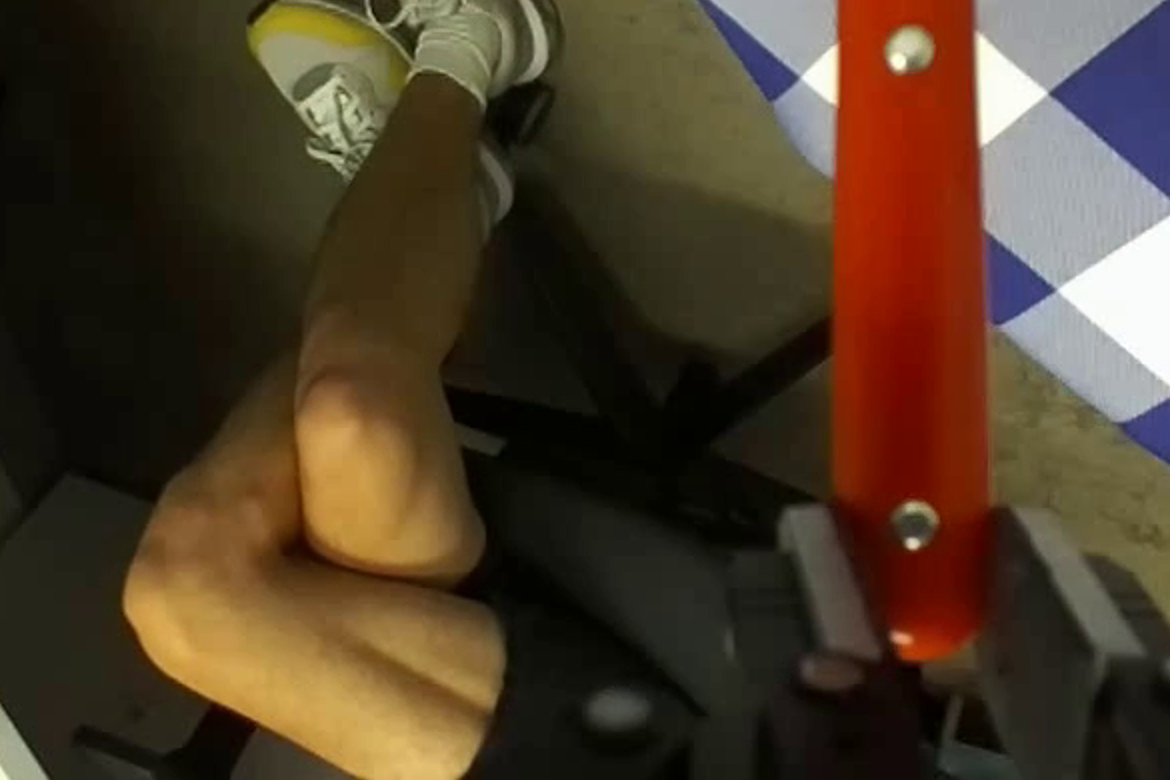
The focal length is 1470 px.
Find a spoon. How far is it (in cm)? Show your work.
Pixel: (907, 227)
Opposite edges: (835, 193), (981, 192)
Size in pixels = √((981 − 835)² + (193 − 192)²) = 146 px
Actual size ≈ 1.6 cm
Distance = focal length × actual size / size in pixels = 1470 × 1.6 / 146 = 16.1 cm
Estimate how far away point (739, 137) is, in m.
1.42
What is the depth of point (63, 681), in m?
2.33
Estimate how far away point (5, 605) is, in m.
2.40
